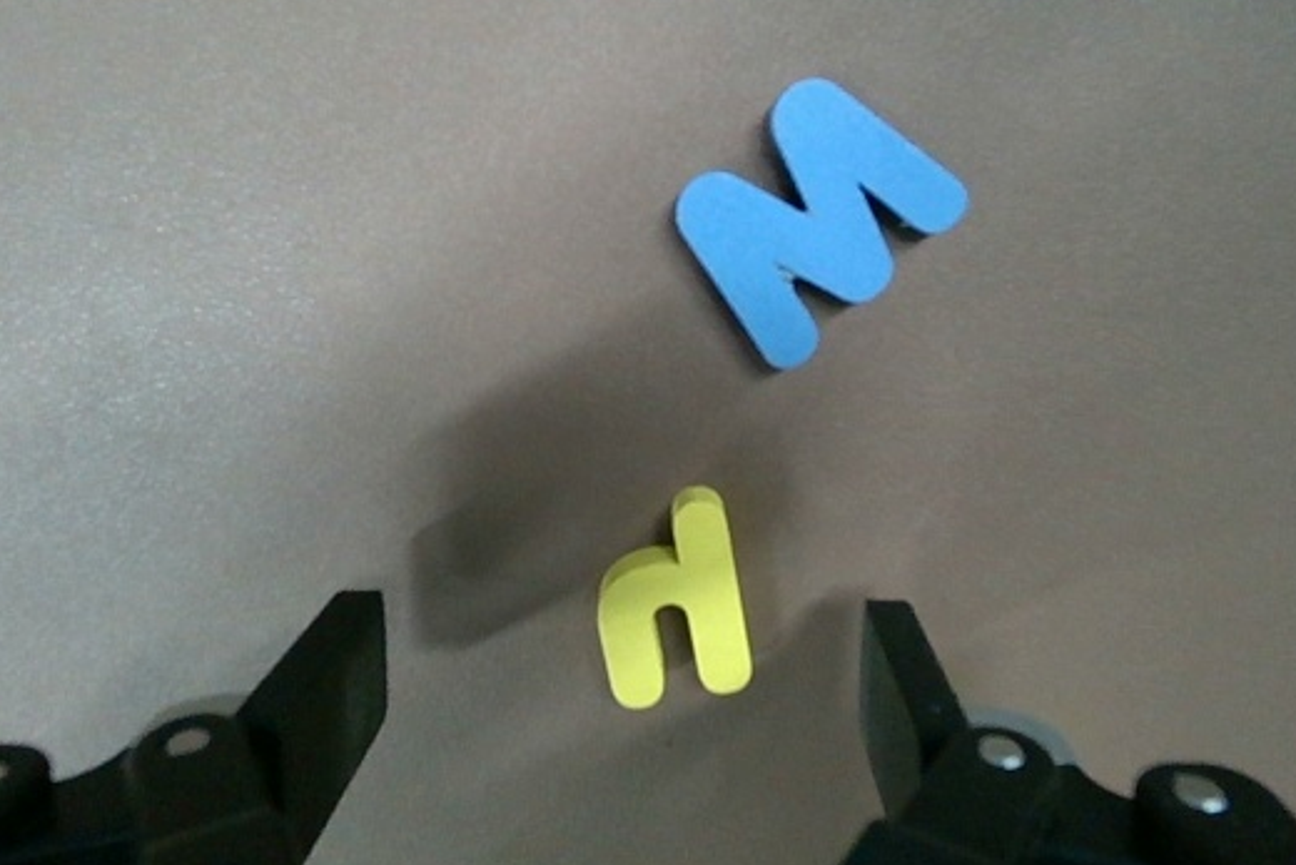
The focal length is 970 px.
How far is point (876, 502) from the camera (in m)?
0.158
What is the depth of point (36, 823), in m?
0.100
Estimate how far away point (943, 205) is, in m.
0.140
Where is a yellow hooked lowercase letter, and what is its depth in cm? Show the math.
Location: (676, 602)
Edge pixels: (596, 610), (739, 586)
Span in the image = √((739 - 596)² + (610 - 586)²) = 145 px
Physical span ≈ 2.3 cm
Distance = focal length · physical span / span in the image = 970 · 2.3 / 145 = 15.4 cm
